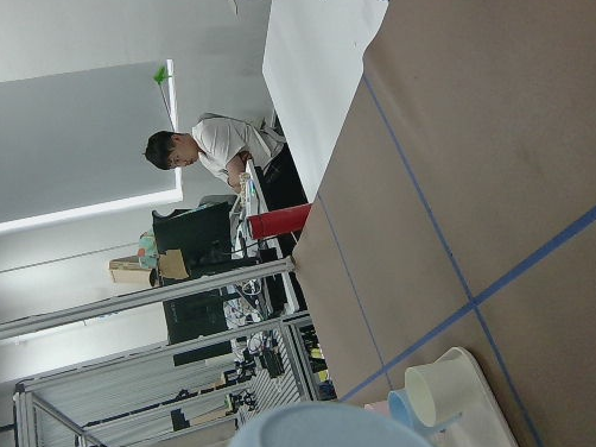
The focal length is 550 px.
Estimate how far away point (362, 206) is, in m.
1.003
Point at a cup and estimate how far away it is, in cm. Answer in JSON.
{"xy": [441, 388], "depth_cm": 69.5}
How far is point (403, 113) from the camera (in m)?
0.792
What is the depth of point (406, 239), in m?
0.861
